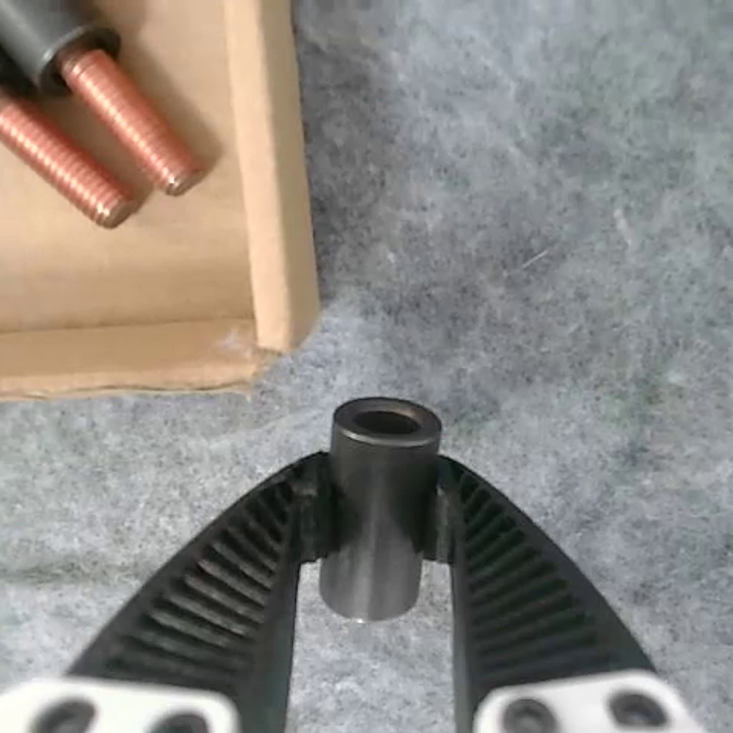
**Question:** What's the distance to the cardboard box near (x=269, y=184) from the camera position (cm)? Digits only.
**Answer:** 10.8

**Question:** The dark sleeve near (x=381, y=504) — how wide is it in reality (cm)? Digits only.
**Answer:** 1.7

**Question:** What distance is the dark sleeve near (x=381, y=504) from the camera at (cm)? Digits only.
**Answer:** 11.6

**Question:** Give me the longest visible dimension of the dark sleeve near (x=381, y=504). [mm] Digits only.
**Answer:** 40

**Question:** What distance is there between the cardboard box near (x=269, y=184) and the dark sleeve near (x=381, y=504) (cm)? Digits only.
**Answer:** 5.5

